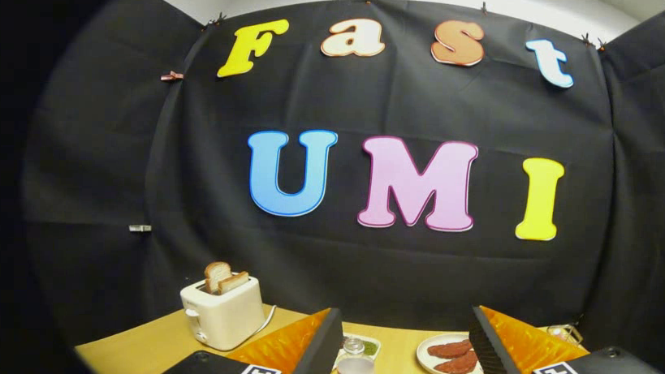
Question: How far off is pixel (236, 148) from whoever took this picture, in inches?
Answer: 37 in

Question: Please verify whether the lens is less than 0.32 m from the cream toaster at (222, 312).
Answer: no

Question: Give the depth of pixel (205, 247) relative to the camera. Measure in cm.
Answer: 95 cm

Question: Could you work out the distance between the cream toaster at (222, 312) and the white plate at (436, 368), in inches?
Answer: 18 in

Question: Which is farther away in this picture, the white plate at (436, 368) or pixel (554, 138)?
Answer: pixel (554, 138)

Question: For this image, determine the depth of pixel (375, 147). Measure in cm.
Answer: 79 cm

